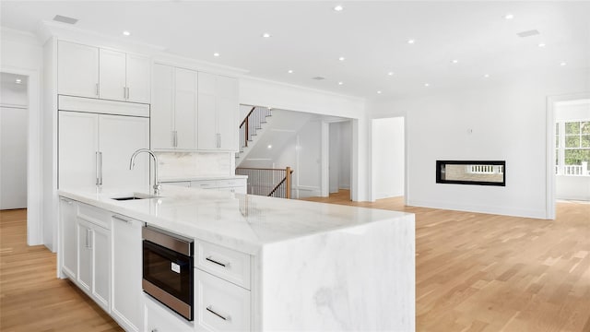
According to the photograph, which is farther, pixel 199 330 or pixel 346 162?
pixel 346 162

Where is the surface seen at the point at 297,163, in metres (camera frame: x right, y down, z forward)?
(0.07, -0.07, 11.58)

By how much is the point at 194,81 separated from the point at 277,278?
207 inches

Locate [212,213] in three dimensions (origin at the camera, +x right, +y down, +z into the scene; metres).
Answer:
(-0.44, 0.25, 1.97)

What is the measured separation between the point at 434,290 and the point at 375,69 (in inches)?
170

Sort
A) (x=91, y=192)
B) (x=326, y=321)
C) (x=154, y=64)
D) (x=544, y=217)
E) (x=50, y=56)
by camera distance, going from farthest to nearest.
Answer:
(x=544, y=217) → (x=154, y=64) → (x=50, y=56) → (x=91, y=192) → (x=326, y=321)

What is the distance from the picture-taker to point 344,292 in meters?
1.53

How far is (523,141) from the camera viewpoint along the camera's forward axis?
7297 millimetres

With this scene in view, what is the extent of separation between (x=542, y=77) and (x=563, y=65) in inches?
30.3

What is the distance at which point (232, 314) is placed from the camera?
144cm

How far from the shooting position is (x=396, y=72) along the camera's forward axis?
6691 millimetres

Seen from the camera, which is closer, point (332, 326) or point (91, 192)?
point (332, 326)

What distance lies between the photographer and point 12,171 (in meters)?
8.41

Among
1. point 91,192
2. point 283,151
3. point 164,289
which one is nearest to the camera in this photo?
point 164,289

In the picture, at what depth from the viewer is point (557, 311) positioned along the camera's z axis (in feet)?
8.98

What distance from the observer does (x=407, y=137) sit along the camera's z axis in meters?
9.00

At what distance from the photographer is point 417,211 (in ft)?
26.0

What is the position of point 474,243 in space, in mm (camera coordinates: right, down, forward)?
(2385, 1036, 4918)

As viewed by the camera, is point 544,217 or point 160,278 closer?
point 160,278

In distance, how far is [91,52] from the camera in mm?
4727

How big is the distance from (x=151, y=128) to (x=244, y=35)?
195cm

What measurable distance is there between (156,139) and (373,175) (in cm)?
604

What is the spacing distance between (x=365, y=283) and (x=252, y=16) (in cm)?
338
